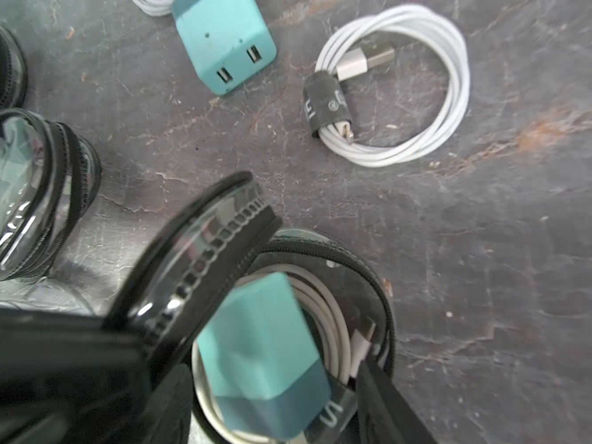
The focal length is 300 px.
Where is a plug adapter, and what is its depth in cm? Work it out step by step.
Location: (224, 39)
Opposite edges: (184, 45), (260, 10)
Span in the image = sqrt((260 - 184)**2 + (45 - 10)**2) = 84 px
Real span ~ 4.1 cm
Distance = focal length * real span / span in the image = 300 * 4.1 / 84 = 14.6 cm
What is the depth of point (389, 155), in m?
0.129
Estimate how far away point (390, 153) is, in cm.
12.9
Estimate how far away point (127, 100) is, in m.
0.194
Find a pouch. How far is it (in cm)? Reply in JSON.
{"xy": [187, 256], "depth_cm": 6.5}
